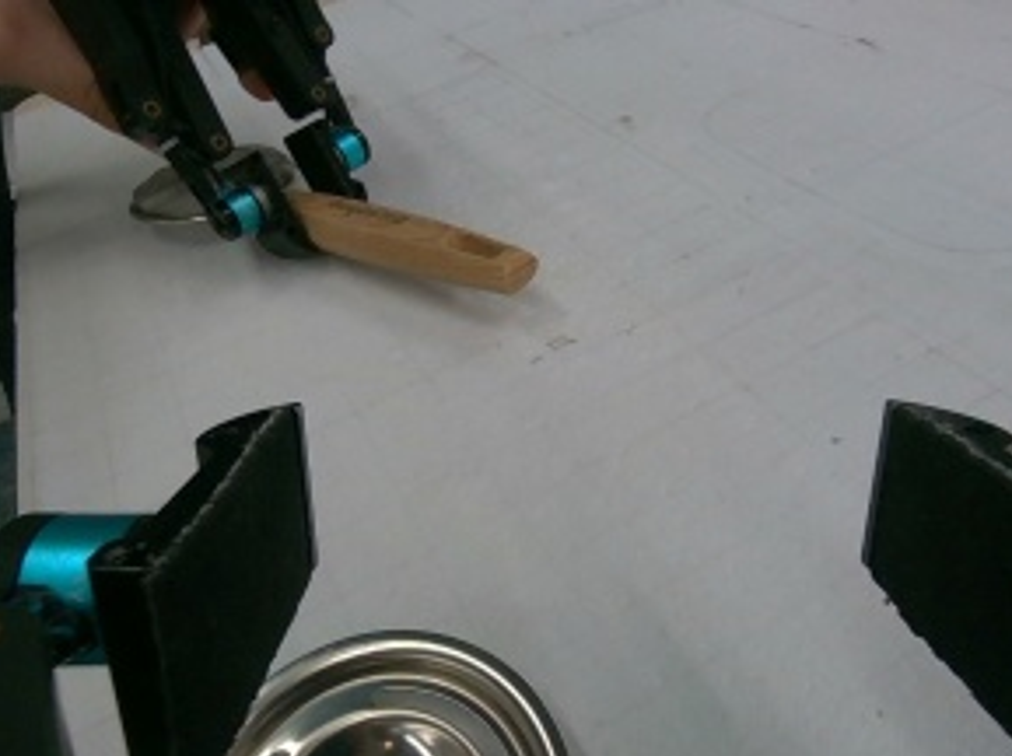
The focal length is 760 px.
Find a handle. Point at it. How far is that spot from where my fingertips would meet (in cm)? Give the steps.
Where the fingertips would meet: at (572, 463), depth ~ 11.2 cm
Handle: at (372, 236), depth ~ 25.8 cm
Ahead = object depth - fingertip depth = 25.8 - 11.2 = 14.6 cm
Right of the fingertips ~ -5.6 cm
Down from the fingertips ~ -6.8 cm
Total distance = sqrt(ahead**2 + right**2 + down**2) = sqrt(14.6**2 + (-5.6)**2 + (-6.8)**2) = 17.1 cm
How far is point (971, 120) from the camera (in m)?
0.28
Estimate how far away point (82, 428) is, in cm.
24.3
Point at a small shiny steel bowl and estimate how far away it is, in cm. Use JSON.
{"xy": [400, 743], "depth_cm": 14.4}
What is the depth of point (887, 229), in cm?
24.4
